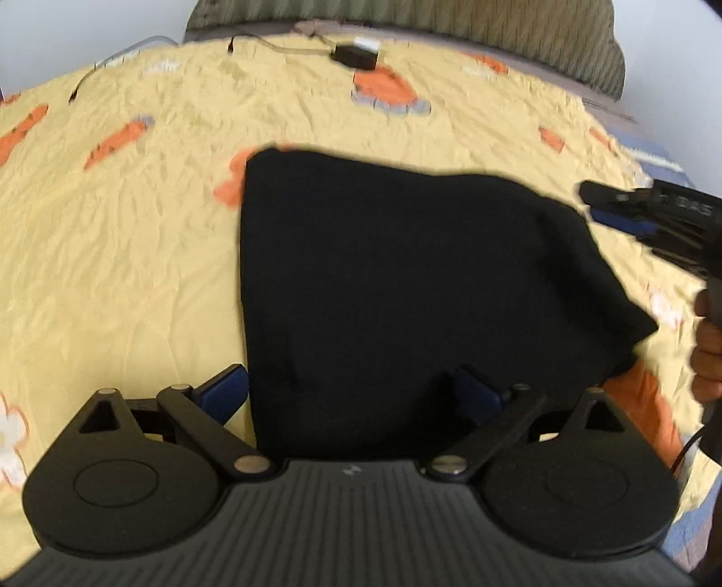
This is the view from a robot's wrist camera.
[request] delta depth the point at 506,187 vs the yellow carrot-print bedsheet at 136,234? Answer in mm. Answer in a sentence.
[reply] The depth gap between the yellow carrot-print bedsheet at 136,234 and the farther point at 506,187 is 73 mm.
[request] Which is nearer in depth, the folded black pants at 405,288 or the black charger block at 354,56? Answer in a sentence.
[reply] Of the two, the folded black pants at 405,288 and the black charger block at 354,56, the one nearest the camera is the folded black pants.
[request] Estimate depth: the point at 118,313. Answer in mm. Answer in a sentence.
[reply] The point at 118,313 sits 170 mm from the camera.
